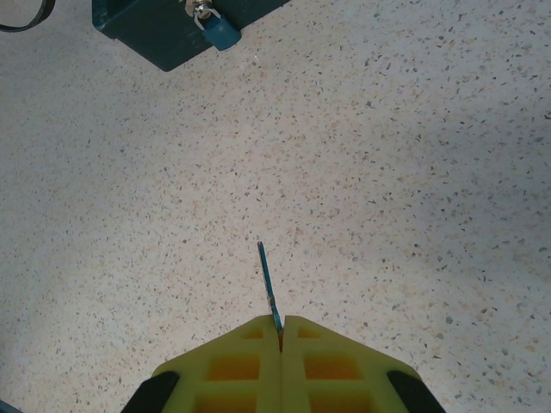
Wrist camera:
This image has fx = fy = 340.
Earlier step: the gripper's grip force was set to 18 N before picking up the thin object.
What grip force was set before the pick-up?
The grip force was set to 18 N.
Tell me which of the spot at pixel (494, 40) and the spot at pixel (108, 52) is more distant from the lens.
The spot at pixel (108, 52).
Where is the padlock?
The padlock is hanging on the side of the dark green box.
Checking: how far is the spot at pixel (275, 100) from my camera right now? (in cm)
26.7 cm.
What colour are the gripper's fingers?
Yellow
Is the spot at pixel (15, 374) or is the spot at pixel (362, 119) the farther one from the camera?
The spot at pixel (15, 374).
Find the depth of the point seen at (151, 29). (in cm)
28.2 cm.
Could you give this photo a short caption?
A gripper holds a thin key-like object over a speckled surface, with a padlocked box nearby.
